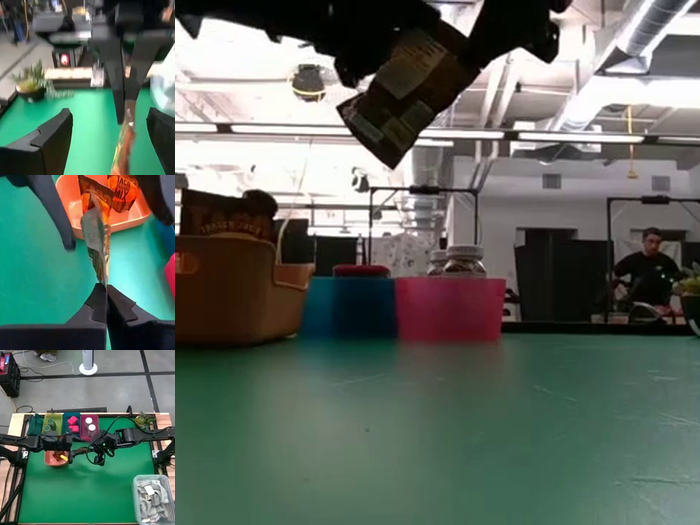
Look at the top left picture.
Checking: how far is the spot at pixel <126, 15> from my camera right now?
A) 20.5 centimetres
B) 12.9 centimetres
B

Tell me the distance between the camera and the spot at pixel <84, 114>.
A) 25.6 centimetres
B) 51.1 centimetres
B

How far is the spot at pixel <9, 41> from me, looking through this camera?
A) 1032.2 centimetres
B) 476.4 centimetres
C) 219.9 centimetres
B

Between the spot at pixel <63, 15> and the spot at pixel <28, 12>, which is further from where the shot was taken?
A) the spot at pixel <63, 15>
B) the spot at pixel <28, 12>
B

Work out how far the spot at pixel <72, 150> is from the camera's viewpoint.
A) 18.4 centimetres
B) 8.5 centimetres
C) 86.2 centimetres
D) 39.9 centimetres
D

